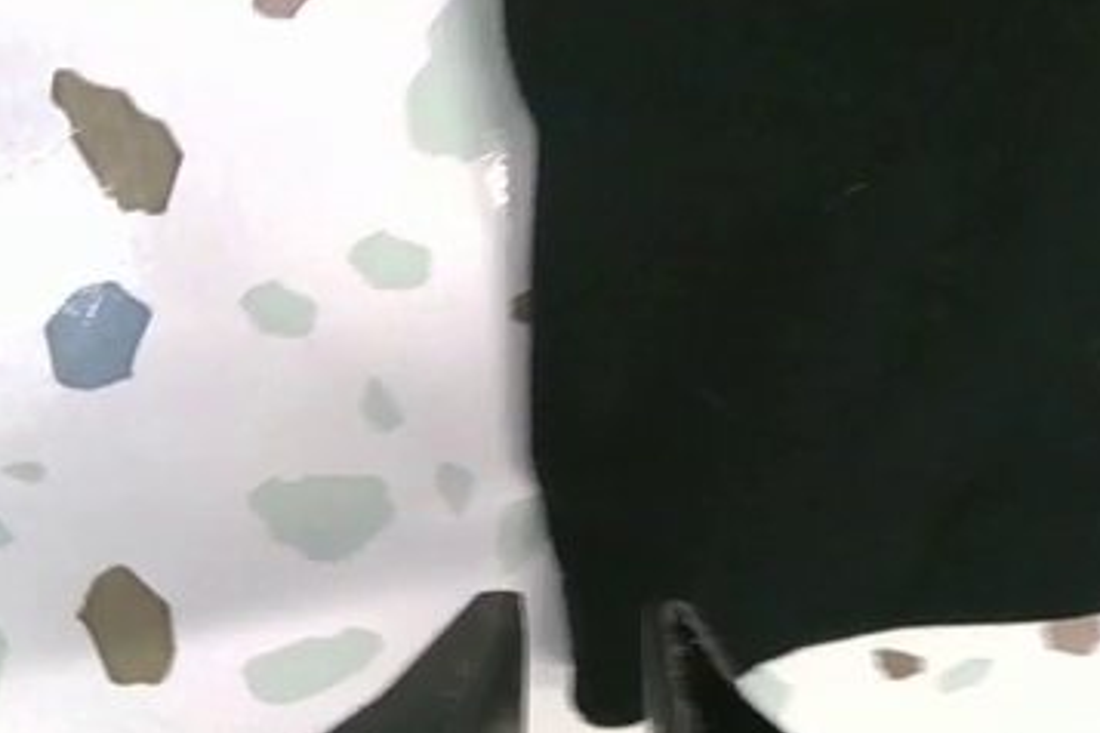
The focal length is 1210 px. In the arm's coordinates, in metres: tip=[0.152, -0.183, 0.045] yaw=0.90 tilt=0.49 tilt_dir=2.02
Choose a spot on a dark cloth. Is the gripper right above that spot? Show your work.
Dark cloth: at (1070, 81)
Where the gripper would land: (534, 487)
Gap right in the picture ~ 0.079 m
Gap up in the picture ~ 0.059 m
Picture right, in the arm's axes = (cos(yaw), sin(yaw)) = (cos(0.90), sin(0.90)) = (0.622, 0.783)
Picture up, in the arm's axes = (-sin(yaw), cos(yaw)) = (-0.783, 0.622)
Move = gap right * picture right + gap up * picture up = 0.079 * (0.622, 0.783) + 0.059 * (-0.783, 0.622) = (0.003, 0.099) m
Target = tip + move = (0.152, -0.183) + (0.003, 0.099) = (0.155, -0.084) m
Length of the move = sqrt(0.003**2 + 0.099**2) = 0.099 m
Lined up (within 0.02 m)? 0.099 >= 0.02, so no
